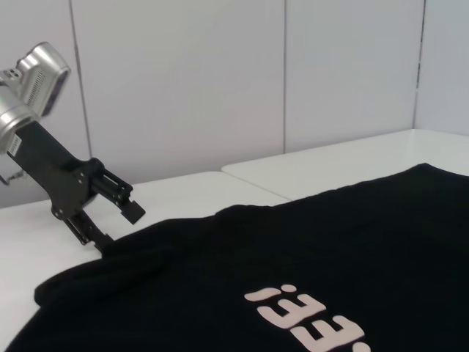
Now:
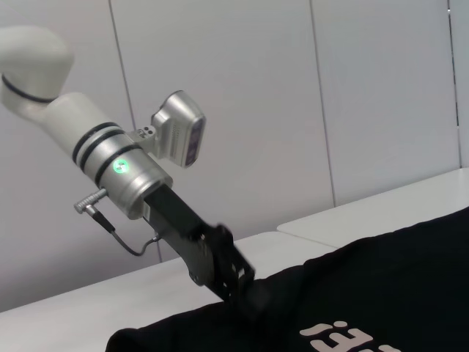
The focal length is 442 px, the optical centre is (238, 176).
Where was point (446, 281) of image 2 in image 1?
[376, 238]
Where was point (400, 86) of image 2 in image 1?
[367, 37]
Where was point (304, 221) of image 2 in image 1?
[250, 165]
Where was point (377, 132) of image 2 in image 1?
[336, 82]
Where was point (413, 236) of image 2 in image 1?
[353, 191]
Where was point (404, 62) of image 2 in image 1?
[376, 12]
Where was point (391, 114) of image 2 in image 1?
[354, 66]
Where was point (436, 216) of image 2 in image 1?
[379, 174]
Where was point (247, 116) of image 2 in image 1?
[203, 45]
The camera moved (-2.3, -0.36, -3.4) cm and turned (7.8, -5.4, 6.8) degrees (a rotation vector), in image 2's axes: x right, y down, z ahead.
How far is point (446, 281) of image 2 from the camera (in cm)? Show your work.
In image 1: (376, 238)
Lens distortion: small
Without the rotation = (376, 238) rotated by (-7.8, 5.4, -6.8) degrees = (438, 284)
Disparity in x = 438 − 446 = -8 px, too small to triangulate
Estimated depth ≈ 51.7 cm
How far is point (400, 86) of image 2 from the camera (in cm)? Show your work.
In image 1: (367, 37)
Lens distortion: small
Without the rotation = (367, 37) rotated by (-7.8, 5.4, -6.8) degrees = (394, 81)
Disparity in x = 394 − 400 = -6 px, too small to triangulate
Estimated depth ≈ 103.7 cm
